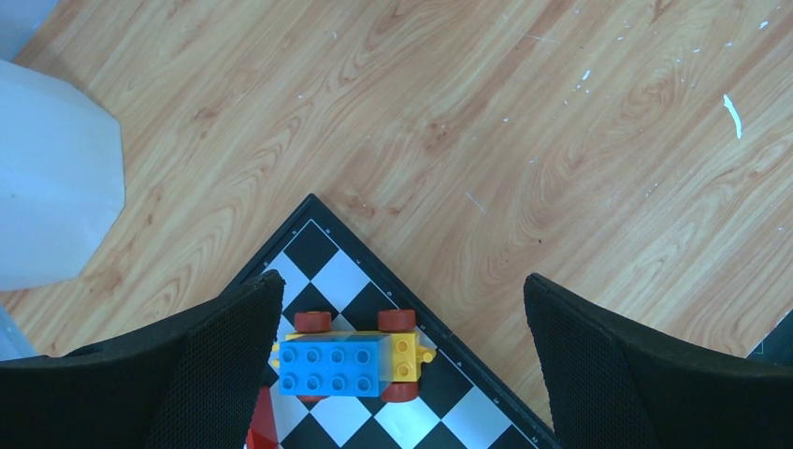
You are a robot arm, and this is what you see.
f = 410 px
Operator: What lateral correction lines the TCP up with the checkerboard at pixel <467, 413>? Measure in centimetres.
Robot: right by 4.6cm
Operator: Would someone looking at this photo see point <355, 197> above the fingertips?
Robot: yes
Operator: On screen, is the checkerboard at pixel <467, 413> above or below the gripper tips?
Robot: below
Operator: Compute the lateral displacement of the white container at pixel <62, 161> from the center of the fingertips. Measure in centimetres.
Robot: left by 29.5cm
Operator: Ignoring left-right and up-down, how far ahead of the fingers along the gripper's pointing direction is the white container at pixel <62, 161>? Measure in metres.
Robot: 0.176m
